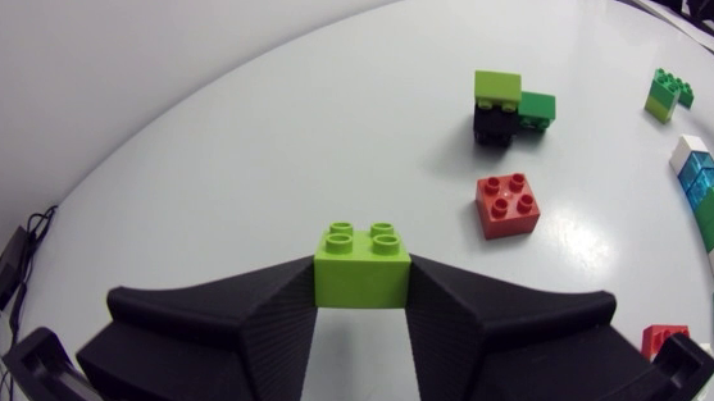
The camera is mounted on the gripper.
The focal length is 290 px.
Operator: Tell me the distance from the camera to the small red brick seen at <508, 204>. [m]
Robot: 0.143 meters
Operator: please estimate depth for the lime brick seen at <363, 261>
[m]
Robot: 0.094 meters
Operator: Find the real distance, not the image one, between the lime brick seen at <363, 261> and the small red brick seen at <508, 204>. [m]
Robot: 0.095 meters
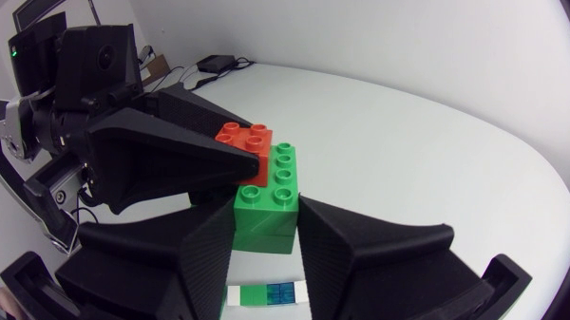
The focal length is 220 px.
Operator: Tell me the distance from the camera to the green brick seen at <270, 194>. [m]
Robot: 0.107 meters
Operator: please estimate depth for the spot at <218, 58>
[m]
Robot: 1.003 meters
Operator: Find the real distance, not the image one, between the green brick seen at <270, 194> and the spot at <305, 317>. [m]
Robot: 0.252 meters
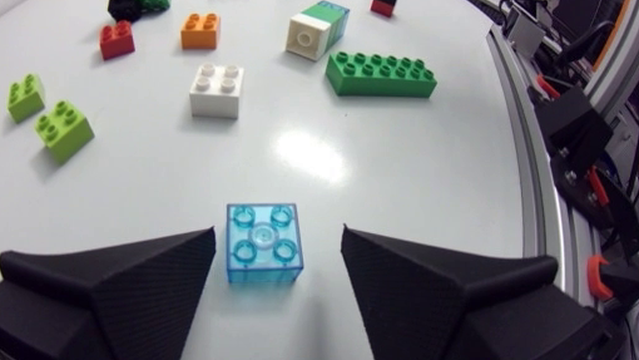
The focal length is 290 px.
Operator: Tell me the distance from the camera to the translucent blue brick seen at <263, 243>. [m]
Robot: 0.114 meters
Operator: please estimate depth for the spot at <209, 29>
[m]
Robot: 0.200 meters
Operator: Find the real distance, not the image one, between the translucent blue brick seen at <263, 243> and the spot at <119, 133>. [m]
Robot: 0.121 meters
